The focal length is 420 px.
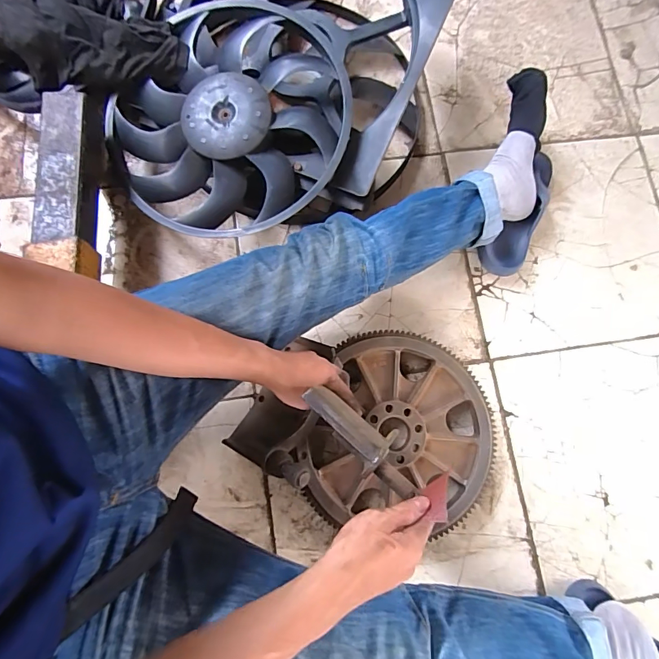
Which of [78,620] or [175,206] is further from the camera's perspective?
[175,206]

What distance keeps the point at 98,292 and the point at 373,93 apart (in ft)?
2.28

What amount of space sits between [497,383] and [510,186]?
13.19 inches

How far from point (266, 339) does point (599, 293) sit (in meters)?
0.63

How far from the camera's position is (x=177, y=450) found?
0.67 metres

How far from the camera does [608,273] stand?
2.569 feet

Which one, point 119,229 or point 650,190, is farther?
point 650,190

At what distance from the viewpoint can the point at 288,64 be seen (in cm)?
69.9

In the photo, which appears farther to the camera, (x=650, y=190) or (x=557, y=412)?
(x=650, y=190)

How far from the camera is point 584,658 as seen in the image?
543 millimetres

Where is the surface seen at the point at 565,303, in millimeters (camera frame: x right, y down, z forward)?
(426, -48, 765)

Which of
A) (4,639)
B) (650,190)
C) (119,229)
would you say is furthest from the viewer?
(650,190)

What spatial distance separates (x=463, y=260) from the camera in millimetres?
775

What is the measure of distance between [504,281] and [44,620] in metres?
0.77

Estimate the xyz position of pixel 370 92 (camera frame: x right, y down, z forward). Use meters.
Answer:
(0.081, -0.469, 0.828)

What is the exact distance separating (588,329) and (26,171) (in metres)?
1.05

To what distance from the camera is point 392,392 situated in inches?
26.58

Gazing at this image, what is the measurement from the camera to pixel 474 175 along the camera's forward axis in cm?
69.0

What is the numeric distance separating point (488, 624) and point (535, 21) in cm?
110.5

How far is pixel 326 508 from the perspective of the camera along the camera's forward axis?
0.62 m

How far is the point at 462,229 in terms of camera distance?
668 mm

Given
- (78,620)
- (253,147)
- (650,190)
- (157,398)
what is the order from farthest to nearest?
(650,190), (253,147), (157,398), (78,620)

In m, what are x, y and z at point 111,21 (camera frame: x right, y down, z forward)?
(-0.350, -0.493, 0.666)
